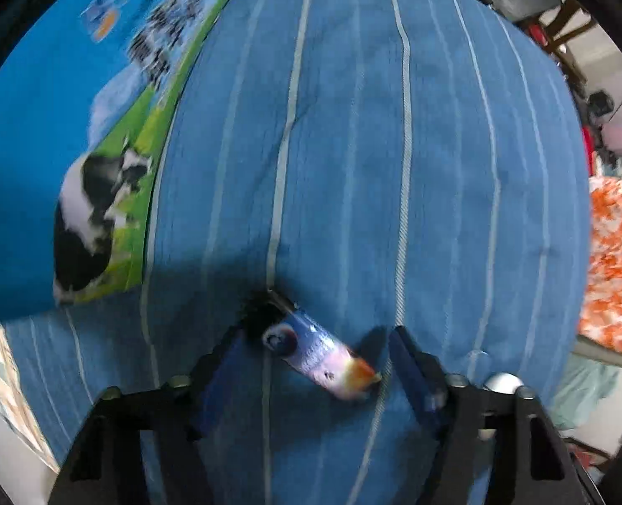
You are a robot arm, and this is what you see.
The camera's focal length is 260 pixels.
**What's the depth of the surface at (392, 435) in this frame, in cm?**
14.2 centimeters

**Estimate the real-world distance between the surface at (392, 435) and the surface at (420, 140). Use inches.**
7.9 inches

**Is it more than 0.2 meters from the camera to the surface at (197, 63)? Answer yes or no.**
no

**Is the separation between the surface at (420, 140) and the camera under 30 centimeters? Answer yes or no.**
yes

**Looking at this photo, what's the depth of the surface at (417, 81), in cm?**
13.5 centimeters

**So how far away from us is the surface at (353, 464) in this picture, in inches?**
5.5 inches

